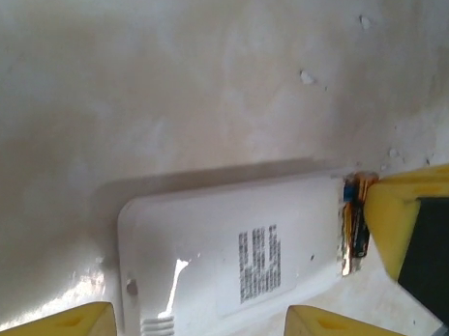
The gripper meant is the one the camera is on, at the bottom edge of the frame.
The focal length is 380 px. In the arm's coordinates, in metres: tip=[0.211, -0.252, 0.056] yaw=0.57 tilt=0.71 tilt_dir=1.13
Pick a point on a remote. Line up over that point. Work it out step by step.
Remote: at (224, 267)
Spot straight below the gripper: (143, 285)
Gap right in the picture ≈ 0.029 m
Gap up in the picture ≈ 0.002 m
Picture right, in the arm's axes = (cos(yaw), sin(yaw)) = (cos(0.57), sin(0.57)) = (0.842, 0.540)
Picture up, in the arm's axes = (-sin(yaw), cos(yaw)) = (-0.540, 0.842)
Move = gap right × picture right + gap up × picture up = 0.029 × (0.842, 0.540) + 0.002 × (-0.540, 0.842) = (0.023, 0.017) m
Target = tip + move = (0.211, -0.252) + (0.023, 0.017) = (0.234, -0.235) m
Distance to move = √(0.023² + 0.017²) = 0.029 m
Lined up before the move (within 0.02 m)? 0.029 ≥ 0.02, so no
